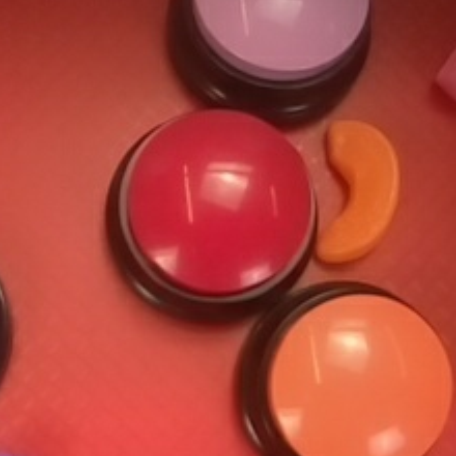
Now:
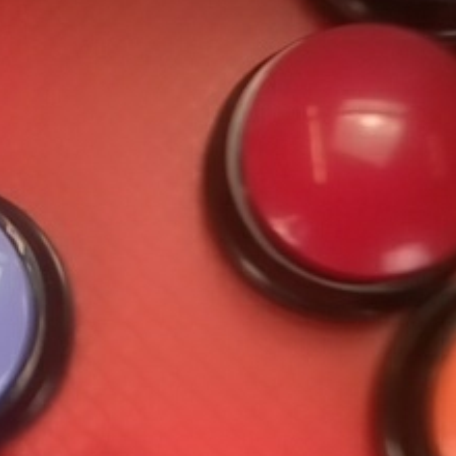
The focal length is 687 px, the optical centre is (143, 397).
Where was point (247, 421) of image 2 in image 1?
[142, 400]
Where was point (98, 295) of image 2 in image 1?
[29, 309]
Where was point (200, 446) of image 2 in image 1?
[107, 420]
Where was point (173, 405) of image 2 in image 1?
[86, 389]
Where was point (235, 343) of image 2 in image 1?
[132, 342]
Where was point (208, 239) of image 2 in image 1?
[110, 265]
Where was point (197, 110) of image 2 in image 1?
[101, 168]
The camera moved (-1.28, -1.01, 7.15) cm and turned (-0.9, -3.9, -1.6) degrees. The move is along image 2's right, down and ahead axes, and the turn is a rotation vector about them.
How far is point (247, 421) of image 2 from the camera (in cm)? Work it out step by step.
Same point in image 1: (142, 400)
Lens distortion: small
With the camera's turn undone = (142, 400) rotated by (0.9, 3.9, 1.6) degrees = (189, 390)
Parallax in x = 189 − 247 = -58 px
Pixels from centre = 189 − 143 = 46 px
Depth = (focal length × move right − pixels from centre × move ahead) / parallax = (687 × (-1.28) − 46 × 7.15) / (-58) = (-879.36 − 328.9) / (-58) = -1208.26 / (-58) = 20.8 cm
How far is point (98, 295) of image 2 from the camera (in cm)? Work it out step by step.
Same point in image 1: (29, 309)
Lens distortion: small
With the camera's turn undone = (29, 309) rotated by (0.9, 3.9, 1.6) degrees = (79, 296)
Parallax in x = 79 − 98 = -19 px
Pixels from centre = 79 − 143 = -64 px
Depth = (focal length × move right − pixels from centre × move ahead) / parallax = (687 × (-1.28) − (-64) × 7.15) / (-19) = (-879.36 − (-457.6)) / (-19) = -421.76 / (-19) = 22.2 cm
